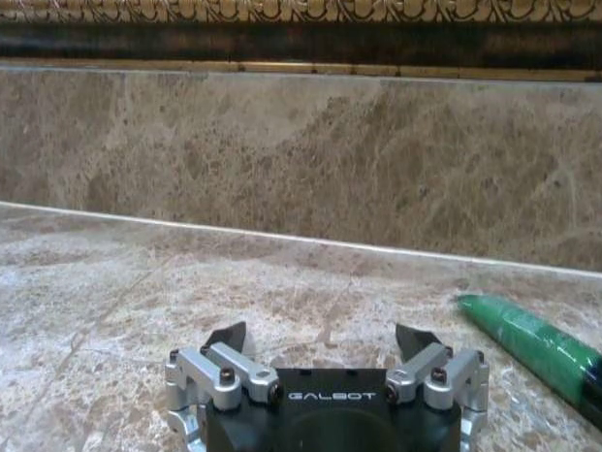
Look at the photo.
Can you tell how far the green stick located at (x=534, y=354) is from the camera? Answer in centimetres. It's roughly 18.3 centimetres from the lens.
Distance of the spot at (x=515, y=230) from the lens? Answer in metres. 0.275 metres, roughly.
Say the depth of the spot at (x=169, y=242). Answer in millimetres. Somewhere near 325 millimetres.
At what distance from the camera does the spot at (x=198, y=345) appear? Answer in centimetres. It's about 21.0 centimetres away.
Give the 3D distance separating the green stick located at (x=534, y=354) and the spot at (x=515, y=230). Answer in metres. roughly 0.118 metres
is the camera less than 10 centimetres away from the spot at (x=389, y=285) no
